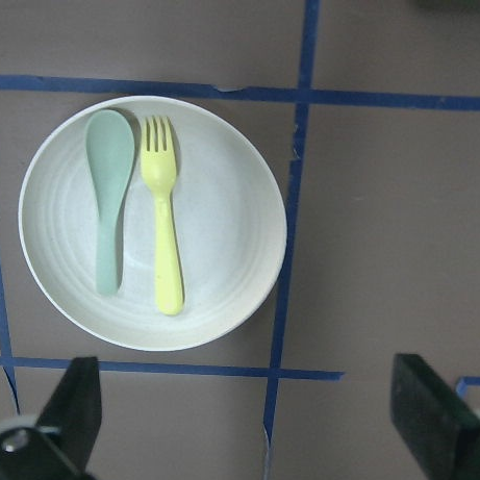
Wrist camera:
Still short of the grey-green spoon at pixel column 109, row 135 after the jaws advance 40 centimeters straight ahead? No.
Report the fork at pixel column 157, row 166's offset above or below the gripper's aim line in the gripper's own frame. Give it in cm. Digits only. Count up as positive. 5.7
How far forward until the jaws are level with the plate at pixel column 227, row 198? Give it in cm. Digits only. 22.8
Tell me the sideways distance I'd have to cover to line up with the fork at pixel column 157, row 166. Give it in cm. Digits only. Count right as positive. -5.3
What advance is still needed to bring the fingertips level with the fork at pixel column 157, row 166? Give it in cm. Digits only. 20.6
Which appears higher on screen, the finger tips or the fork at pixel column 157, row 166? The fork at pixel column 157, row 166.
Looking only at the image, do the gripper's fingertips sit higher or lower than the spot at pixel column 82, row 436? Higher.
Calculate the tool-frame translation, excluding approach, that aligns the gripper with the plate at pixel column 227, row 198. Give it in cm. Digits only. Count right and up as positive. (-0.3, 3.1)
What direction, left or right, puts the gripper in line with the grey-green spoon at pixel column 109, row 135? left
